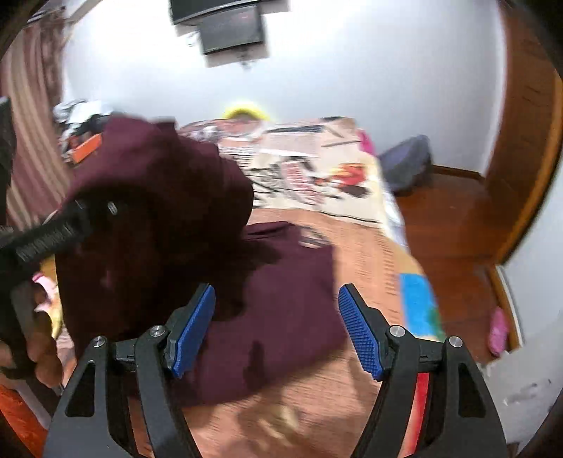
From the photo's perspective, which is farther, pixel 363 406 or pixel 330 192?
pixel 330 192

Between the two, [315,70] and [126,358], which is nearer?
[126,358]

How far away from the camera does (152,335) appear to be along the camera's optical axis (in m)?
0.07

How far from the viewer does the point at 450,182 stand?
134.4 cm

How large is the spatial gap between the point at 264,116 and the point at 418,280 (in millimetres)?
1409

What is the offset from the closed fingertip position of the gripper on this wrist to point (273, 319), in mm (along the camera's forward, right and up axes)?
(79, -1, -50)

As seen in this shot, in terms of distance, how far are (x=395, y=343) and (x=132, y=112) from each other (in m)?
1.99

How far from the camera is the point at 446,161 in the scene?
133.7 cm

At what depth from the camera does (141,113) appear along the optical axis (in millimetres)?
1296

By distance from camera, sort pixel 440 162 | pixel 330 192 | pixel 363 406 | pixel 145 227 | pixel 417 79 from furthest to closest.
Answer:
pixel 440 162 > pixel 417 79 > pixel 330 192 > pixel 363 406 > pixel 145 227

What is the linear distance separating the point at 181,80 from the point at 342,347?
5.505ft

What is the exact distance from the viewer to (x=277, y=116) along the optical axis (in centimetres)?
132.9

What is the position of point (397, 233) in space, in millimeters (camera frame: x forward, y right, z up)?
(550, 355, 1)

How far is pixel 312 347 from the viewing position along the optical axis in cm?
18.9

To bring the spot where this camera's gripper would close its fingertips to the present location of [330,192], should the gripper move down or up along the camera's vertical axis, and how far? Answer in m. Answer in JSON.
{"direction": "up", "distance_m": 0.130}

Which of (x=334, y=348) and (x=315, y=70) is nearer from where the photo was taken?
(x=334, y=348)

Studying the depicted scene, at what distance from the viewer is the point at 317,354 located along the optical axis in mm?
186

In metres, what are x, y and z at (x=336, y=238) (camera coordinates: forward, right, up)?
(0.308, 0.092, -0.007)

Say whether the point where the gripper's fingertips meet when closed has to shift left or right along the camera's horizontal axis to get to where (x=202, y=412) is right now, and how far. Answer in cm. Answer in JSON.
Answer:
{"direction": "left", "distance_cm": 7.0}

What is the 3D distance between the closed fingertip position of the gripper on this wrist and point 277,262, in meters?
0.13

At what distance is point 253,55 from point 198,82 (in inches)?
16.60

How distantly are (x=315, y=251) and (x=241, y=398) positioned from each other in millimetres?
201

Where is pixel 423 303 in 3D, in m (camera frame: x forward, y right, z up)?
(0.246, 0.217, -0.100)

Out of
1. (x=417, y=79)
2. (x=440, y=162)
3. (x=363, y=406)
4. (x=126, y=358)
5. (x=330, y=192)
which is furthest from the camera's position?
(x=440, y=162)

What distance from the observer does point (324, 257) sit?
0.28m

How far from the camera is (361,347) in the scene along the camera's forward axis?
0.241 feet

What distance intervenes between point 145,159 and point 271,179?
424 mm
